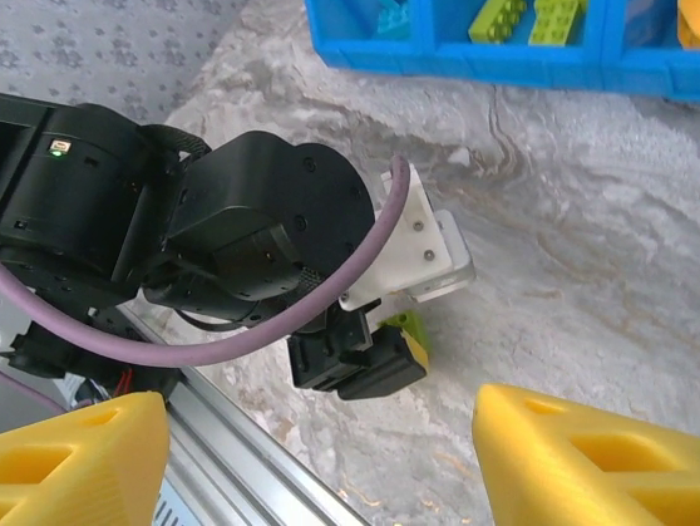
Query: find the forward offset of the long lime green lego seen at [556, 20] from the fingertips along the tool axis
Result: 15.1 inches
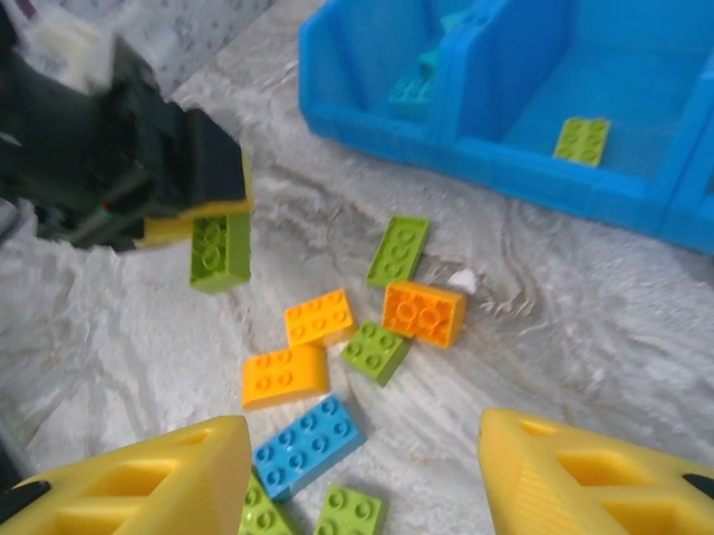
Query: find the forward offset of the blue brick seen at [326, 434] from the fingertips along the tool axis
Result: 5.0 inches
